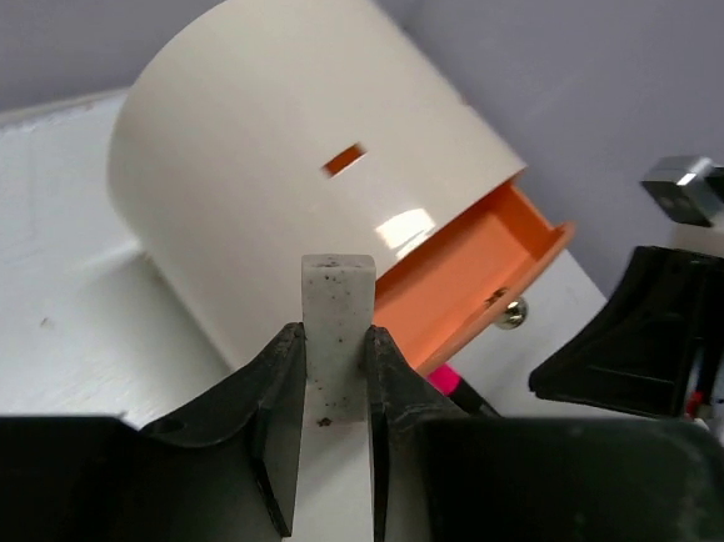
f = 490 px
How far does the camera sit from the spot at [445, 23]?
a: 72.9 centimetres b: 17.8 centimetres c: 28.5 centimetres d: 45.6 centimetres
a
I'd like to know which is nearer the camera: the spot at [455, 171] or the spot at [367, 352].
a: the spot at [367, 352] b: the spot at [455, 171]
a
Does the gap between the lens and the spot at [434, 129] exceed 51 centimetres?
a: No b: Yes
a
From where this photo was taken, how far away is the spot at [612, 46]?
a: 60.0 centimetres b: 89.8 centimetres
a
The spot at [457, 292] — depth?
a: 33.2 centimetres b: 61.6 centimetres
a
Give me the range from the camera to the spot at [325, 508].
a: 68.3 centimetres b: 23.2 centimetres c: 39.8 centimetres
c
